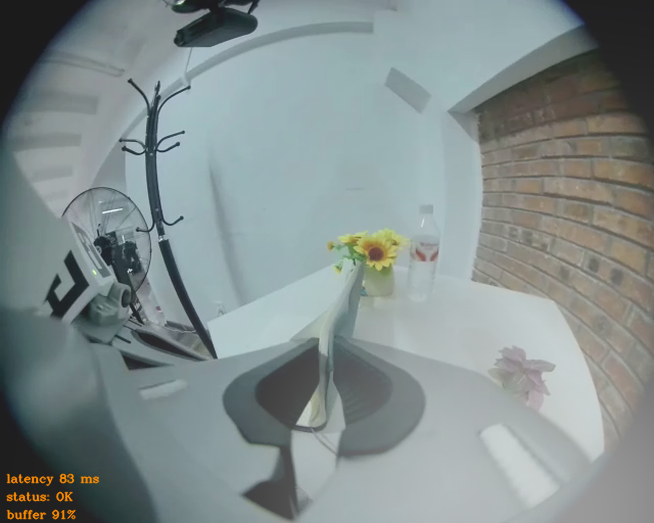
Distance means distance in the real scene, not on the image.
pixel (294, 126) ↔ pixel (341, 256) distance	0.720 metres
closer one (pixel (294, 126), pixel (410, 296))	pixel (410, 296)
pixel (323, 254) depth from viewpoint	0.813 metres
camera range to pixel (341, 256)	0.432 metres
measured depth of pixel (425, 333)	0.244 metres
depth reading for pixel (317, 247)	0.806 metres
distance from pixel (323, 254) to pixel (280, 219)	0.296 metres
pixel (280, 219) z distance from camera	0.783 metres
